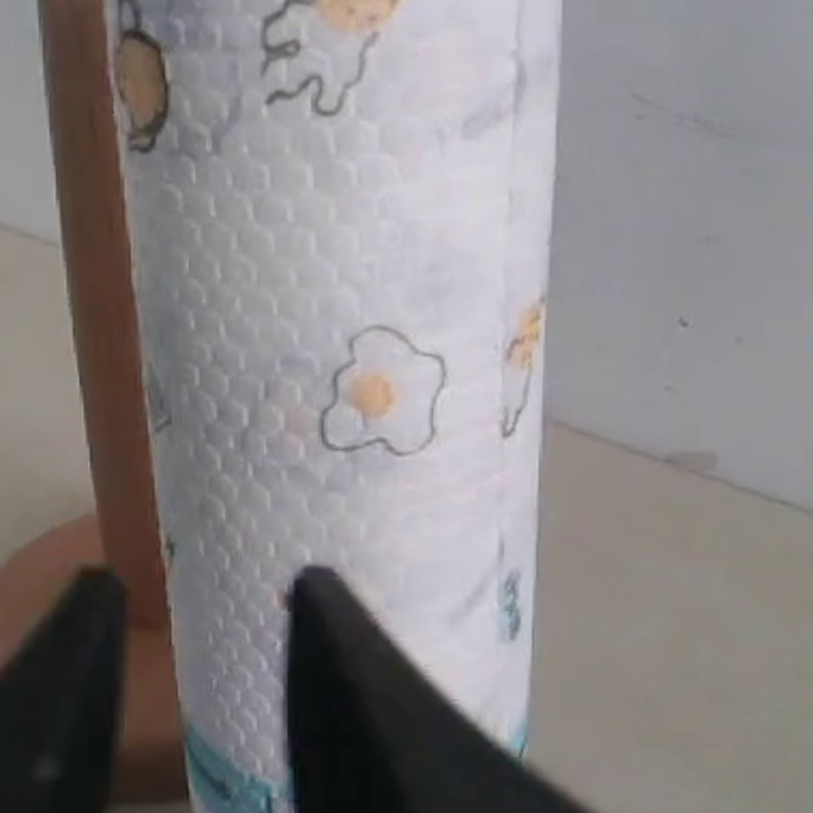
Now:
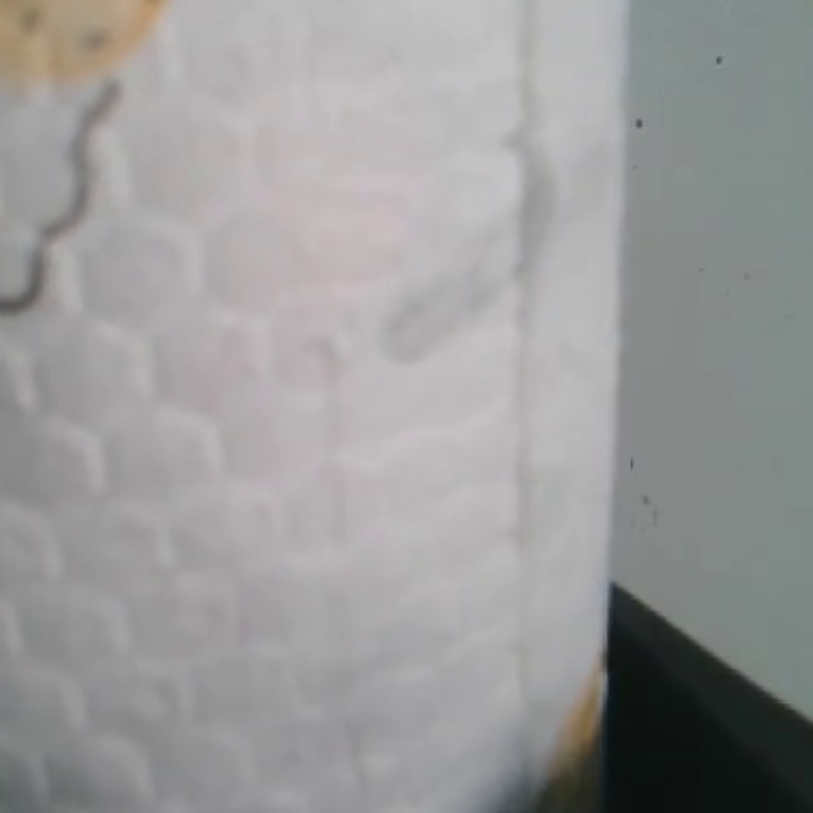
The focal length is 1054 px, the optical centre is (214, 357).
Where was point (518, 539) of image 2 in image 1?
moved
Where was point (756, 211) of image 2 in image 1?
out of view
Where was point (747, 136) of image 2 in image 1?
out of view
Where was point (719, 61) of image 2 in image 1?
out of view
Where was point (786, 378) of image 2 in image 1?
out of view
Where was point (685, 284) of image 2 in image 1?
out of view
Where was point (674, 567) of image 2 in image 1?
out of view
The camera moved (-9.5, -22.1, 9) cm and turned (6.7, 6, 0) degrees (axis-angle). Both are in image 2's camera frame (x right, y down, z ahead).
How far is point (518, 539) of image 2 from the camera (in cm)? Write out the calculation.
In image 1: it moved, so can't triangulate
Depth by eye ≈ 7.0 cm
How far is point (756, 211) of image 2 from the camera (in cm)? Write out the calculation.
In image 1: out of view, so can't triangulate
Depth by eye ≈ 32.9 cm
